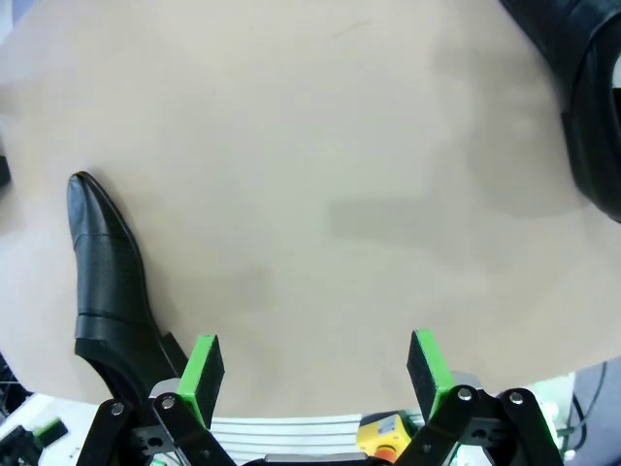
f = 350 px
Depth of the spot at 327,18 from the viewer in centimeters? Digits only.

22.0

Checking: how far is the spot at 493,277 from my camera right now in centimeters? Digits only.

25.4

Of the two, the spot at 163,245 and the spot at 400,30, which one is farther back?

spot at 163,245

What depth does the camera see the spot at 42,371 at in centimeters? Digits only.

52.3

